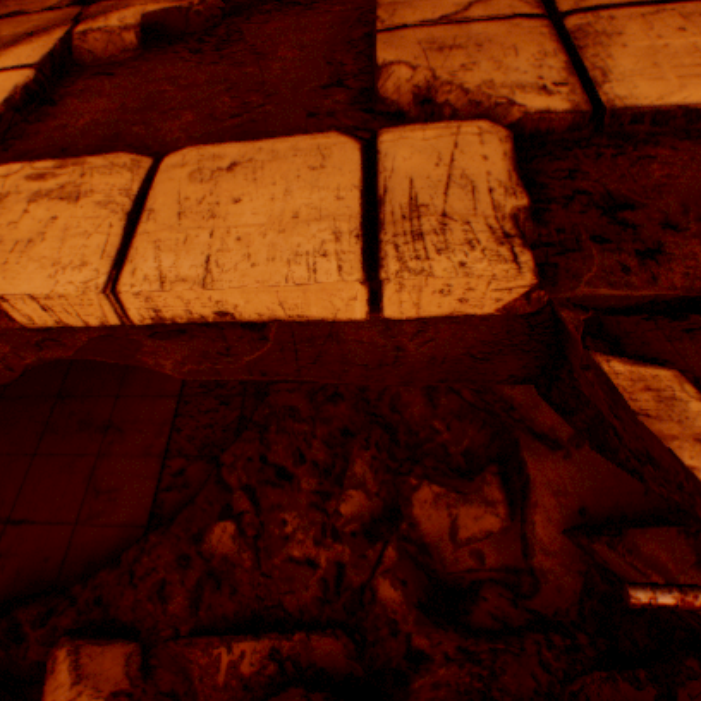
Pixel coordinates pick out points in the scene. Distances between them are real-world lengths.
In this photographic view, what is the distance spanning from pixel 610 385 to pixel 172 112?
1499 millimetres

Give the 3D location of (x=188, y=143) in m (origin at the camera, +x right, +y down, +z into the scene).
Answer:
(-0.51, -0.64, 1.65)

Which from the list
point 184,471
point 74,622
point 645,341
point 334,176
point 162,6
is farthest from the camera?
point 184,471

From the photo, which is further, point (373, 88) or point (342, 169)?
point (373, 88)

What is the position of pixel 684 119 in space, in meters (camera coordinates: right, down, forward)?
(0.80, -0.56, 1.42)

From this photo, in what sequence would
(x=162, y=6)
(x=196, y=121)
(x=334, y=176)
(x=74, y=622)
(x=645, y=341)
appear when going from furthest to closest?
(x=74, y=622)
(x=162, y=6)
(x=196, y=121)
(x=334, y=176)
(x=645, y=341)

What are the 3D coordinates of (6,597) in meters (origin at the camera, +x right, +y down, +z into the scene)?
(-2.38, 1.70, 3.58)

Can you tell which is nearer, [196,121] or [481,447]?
[196,121]

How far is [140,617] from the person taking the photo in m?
3.13

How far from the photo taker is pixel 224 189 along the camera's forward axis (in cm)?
129

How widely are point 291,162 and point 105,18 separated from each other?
52.3 inches

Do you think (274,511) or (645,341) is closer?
(645,341)

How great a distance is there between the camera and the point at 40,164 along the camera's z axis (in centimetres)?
144

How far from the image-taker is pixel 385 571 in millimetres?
3036

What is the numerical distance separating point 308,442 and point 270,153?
260 cm

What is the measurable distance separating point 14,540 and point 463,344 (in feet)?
13.1

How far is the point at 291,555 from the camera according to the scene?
3285 mm

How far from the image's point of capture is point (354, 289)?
1119 mm

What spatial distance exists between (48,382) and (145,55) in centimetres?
362

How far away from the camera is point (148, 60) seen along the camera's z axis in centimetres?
196

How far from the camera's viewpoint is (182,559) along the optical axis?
3361 mm

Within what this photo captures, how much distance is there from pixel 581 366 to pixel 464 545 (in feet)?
7.34

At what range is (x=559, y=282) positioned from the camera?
1167 mm
